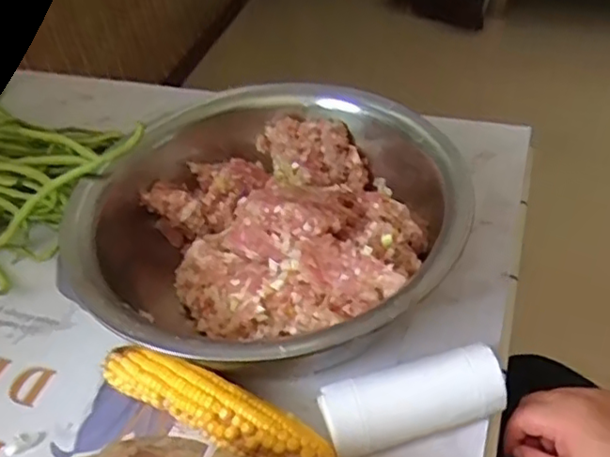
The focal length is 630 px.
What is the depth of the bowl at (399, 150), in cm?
52.7
